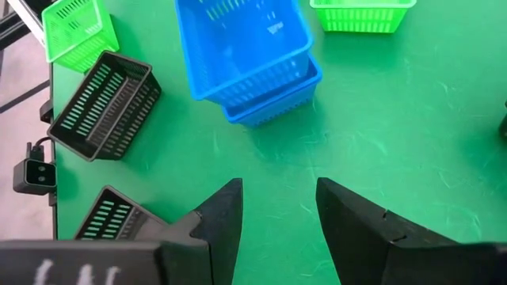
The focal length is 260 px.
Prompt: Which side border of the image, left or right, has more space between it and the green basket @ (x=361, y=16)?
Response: left

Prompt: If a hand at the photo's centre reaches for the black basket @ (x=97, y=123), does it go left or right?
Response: left

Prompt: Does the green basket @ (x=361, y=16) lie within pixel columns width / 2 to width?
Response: yes

